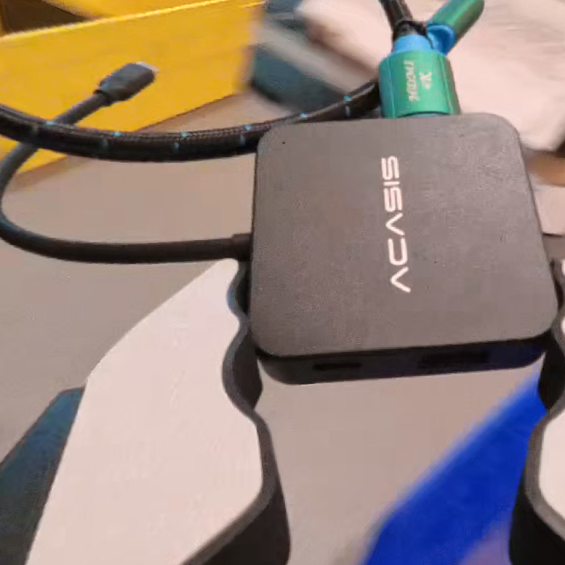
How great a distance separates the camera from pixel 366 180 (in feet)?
0.412

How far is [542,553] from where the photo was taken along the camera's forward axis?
6.7cm

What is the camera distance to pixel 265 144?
0.136 m

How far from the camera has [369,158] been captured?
129 mm

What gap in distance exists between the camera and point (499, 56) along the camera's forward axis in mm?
421

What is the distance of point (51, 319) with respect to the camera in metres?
0.371

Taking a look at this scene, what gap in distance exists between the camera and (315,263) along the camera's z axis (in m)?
0.117

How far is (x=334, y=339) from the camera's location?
0.356ft
